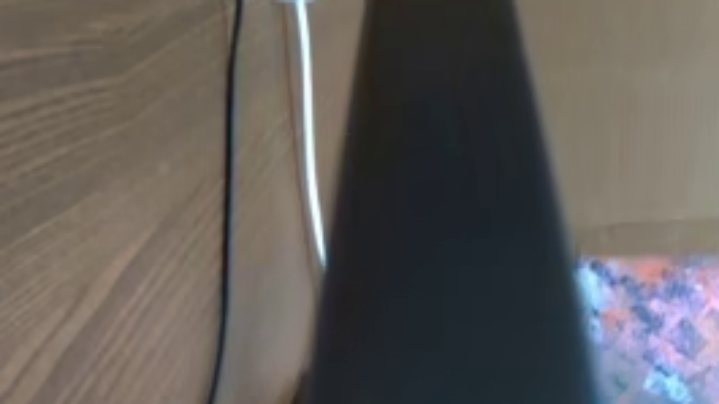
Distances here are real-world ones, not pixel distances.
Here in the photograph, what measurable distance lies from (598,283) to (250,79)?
0.652 meters

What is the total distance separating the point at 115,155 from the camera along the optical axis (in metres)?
0.377

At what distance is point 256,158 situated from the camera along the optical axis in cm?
57.1

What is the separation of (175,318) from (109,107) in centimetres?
11.8

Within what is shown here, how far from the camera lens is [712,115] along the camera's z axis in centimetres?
98.5

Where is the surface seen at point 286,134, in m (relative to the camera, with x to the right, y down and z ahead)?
(-0.051, -0.050, 0.646)

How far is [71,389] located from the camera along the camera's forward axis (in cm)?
34.2

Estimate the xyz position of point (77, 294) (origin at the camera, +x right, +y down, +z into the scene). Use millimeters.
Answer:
(-105, 34, 347)

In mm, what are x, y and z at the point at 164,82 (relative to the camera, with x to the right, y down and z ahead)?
(-92, -57, 429)

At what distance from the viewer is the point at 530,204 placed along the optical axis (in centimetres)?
6.1

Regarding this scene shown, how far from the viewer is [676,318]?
107.3 centimetres

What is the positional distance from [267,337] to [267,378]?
2.6cm

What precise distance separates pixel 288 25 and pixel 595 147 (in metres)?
0.501

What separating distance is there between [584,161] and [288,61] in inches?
19.52

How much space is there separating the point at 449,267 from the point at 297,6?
60.6cm

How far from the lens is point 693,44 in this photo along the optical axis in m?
0.961

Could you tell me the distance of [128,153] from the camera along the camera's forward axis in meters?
0.389

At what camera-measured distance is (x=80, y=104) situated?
34.8 cm
